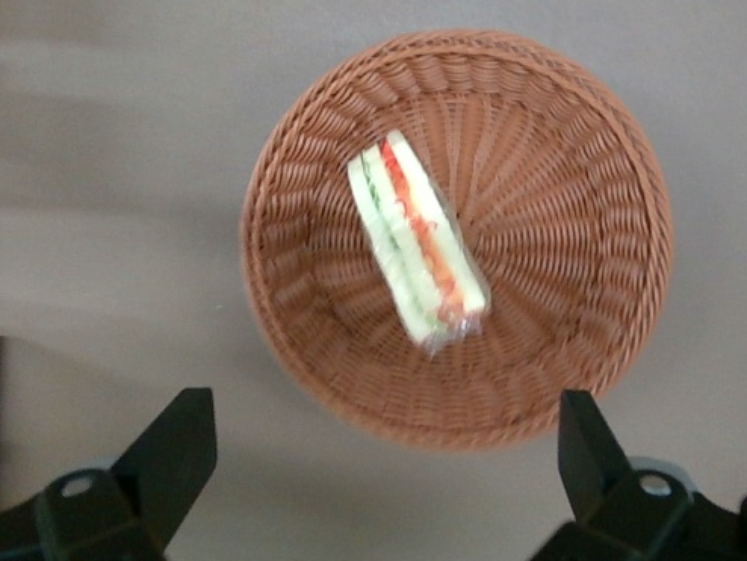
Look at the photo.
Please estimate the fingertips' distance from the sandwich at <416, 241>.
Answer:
0.195 meters
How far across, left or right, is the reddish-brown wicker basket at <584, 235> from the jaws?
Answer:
0.126 meters to the right
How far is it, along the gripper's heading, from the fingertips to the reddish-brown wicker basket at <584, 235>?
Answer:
0.278 meters
